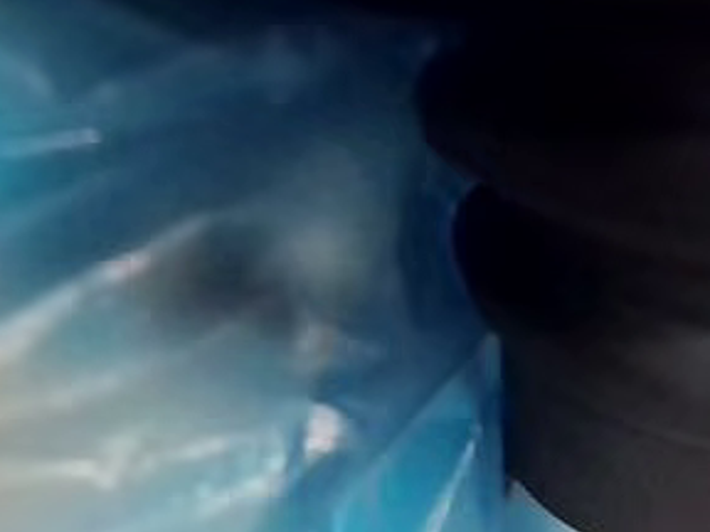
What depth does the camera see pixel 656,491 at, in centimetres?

Approx. 7.9 cm.

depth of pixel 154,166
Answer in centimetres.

Approx. 10.0 cm.

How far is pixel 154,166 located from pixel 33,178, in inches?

Approx. 0.6 in.

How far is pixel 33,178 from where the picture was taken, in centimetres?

Approx. 9.5 cm.

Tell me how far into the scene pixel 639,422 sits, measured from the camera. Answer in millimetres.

Approx. 74 mm.

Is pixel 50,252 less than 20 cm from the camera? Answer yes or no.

Yes.

